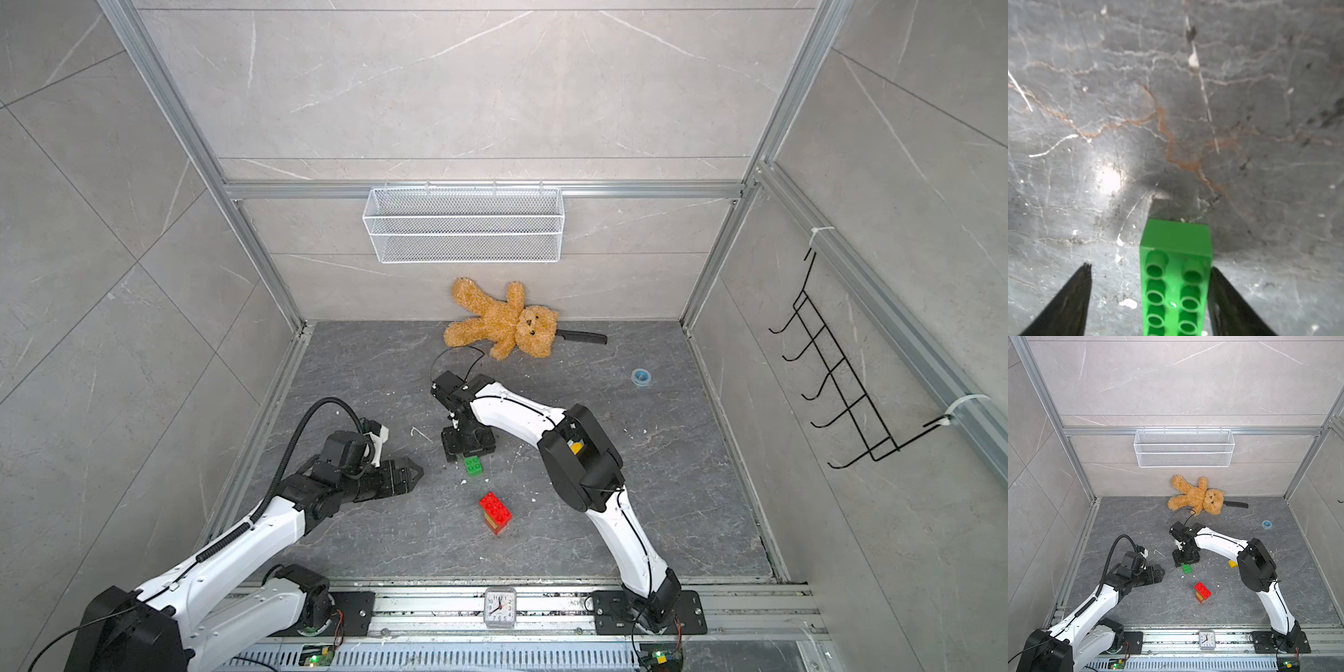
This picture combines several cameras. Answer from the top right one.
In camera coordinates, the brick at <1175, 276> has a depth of 8.5 cm.
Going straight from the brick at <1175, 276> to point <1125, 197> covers 4.2 cm.
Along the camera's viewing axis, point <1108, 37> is 7.0 cm out.
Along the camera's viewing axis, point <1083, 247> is 11.1 cm out.
